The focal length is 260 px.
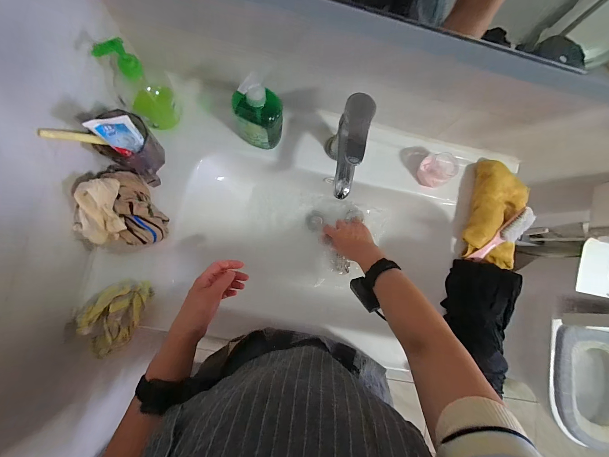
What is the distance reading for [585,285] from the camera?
0.597 meters

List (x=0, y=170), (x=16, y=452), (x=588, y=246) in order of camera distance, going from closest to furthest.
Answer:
(x=0, y=170), (x=16, y=452), (x=588, y=246)

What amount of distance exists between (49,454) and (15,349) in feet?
0.811

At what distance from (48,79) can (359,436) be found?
1.698ft

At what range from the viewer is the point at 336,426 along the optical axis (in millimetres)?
200

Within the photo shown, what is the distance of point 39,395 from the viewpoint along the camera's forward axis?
39.8 cm

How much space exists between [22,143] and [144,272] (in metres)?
0.248

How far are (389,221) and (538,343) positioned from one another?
93.0 cm

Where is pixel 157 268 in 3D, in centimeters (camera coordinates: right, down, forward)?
(-27.6, 7.5, 48.0)

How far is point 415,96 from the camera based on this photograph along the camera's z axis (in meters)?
0.477

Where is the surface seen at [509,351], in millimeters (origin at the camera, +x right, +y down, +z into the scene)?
(920, 552, 1148)

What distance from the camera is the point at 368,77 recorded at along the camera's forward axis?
47.9 centimetres

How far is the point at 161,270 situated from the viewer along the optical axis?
48.4 cm

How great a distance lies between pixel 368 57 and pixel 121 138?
0.428m

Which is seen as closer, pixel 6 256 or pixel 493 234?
pixel 6 256

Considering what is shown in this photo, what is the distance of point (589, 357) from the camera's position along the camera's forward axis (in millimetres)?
949

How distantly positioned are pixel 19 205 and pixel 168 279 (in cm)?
23.3

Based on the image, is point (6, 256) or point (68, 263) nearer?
point (6, 256)

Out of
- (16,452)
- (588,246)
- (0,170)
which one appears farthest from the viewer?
(588,246)

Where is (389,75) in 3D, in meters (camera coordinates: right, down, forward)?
(0.155, -0.280, 0.469)

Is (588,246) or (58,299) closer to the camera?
(58,299)

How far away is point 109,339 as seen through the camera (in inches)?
16.02

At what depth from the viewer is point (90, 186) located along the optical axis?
370 mm
